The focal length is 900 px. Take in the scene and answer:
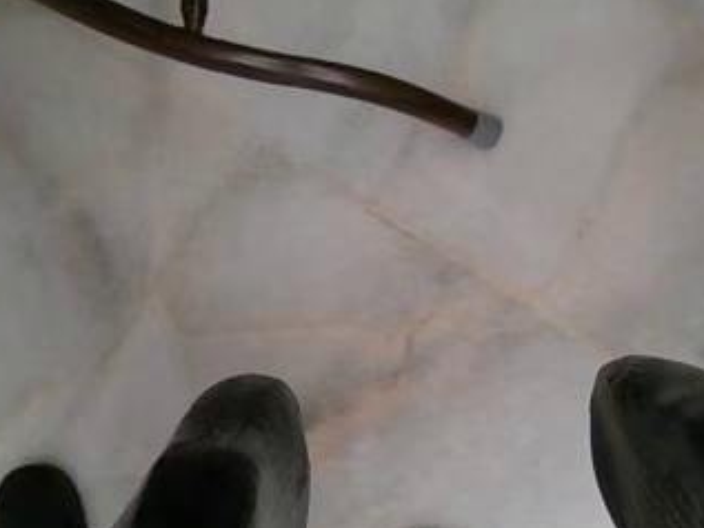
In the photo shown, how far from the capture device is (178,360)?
2.291 ft

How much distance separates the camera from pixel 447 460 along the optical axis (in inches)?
25.86

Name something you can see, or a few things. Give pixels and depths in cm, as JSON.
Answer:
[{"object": "dark table leg", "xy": [98, 1], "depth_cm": 55.8}, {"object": "tiled floor", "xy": [651, 112], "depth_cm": 69.3}]

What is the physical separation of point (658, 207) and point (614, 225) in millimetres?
36

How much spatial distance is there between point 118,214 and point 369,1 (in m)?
0.267

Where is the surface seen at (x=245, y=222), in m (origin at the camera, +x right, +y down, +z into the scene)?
(-0.085, -0.031, 0.714)

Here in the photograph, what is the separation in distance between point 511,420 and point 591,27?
315 millimetres

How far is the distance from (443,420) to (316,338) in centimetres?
11.5

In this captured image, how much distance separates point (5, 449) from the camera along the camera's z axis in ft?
2.301

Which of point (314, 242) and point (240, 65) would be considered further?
point (314, 242)

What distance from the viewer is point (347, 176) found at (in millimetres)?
711

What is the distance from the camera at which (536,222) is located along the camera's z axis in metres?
0.685

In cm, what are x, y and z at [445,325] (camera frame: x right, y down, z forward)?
(7.0, 4.7, 67.8)

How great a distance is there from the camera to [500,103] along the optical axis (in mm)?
709

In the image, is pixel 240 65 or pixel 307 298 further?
pixel 307 298

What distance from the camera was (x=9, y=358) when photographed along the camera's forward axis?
2.349 feet

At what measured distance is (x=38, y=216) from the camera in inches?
29.04
